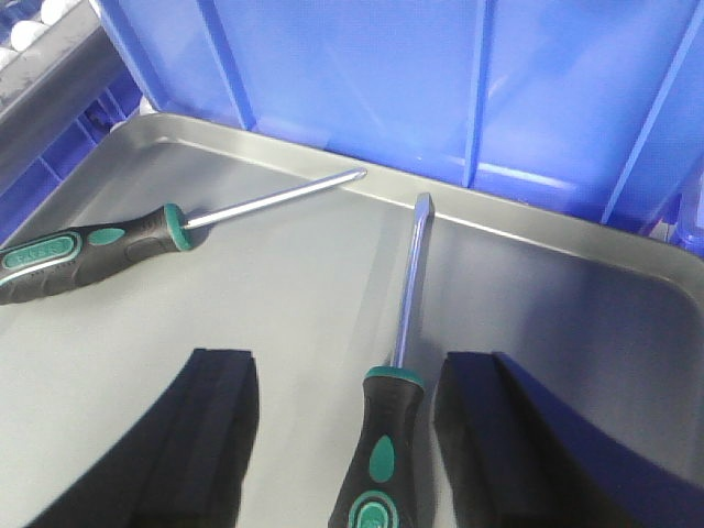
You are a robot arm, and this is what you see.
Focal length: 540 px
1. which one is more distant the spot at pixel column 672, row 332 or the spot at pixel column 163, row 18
The spot at pixel column 163, row 18.
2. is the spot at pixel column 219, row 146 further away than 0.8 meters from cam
No.
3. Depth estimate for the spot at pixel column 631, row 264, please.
0.260 meters.
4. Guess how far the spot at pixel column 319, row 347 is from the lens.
0.259 meters.
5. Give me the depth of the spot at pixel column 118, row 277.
0.294 meters.
